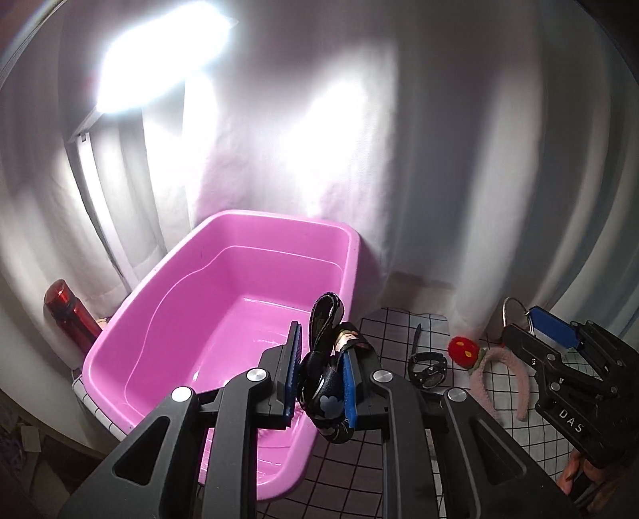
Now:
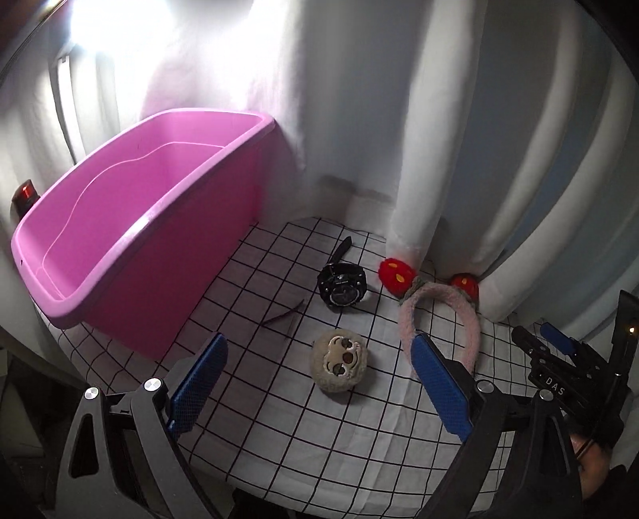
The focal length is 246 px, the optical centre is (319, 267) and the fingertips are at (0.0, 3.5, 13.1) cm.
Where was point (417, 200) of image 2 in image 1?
[483, 292]
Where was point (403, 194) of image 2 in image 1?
[468, 286]
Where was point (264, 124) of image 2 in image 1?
[355, 240]
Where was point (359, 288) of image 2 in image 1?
[444, 372]
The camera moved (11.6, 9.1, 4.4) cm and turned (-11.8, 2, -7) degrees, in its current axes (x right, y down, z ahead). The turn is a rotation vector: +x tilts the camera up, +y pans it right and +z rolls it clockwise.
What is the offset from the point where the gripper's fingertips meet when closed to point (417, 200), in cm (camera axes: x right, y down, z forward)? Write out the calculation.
In image 1: (483, 292)
Lens distortion: too large to triangulate
Depth by eye ~ 28.8 cm
Right of the camera ~ 12.5 cm
Down from the camera ~ -8.6 cm
From the fingertips = (right, down, depth) - fingertips = (12.5, -8.6, 28.8) - (0.0, 3.5, 13.1) = (12.5, -12.1, 15.7) cm
Between the fingers? no
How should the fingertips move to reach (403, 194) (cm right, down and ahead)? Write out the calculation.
In image 1: (468, 286)
Lens distortion: too large to triangulate
Depth by eye ~ 31.1 cm
Right of the camera ~ 11.4 cm
Down from the camera ~ -10.0 cm
From the fingertips = (right, down, depth) - fingertips = (11.4, -10.0, 31.1) - (0.0, 3.5, 13.1) = (11.4, -13.5, 18.0) cm
Between the fingers? no
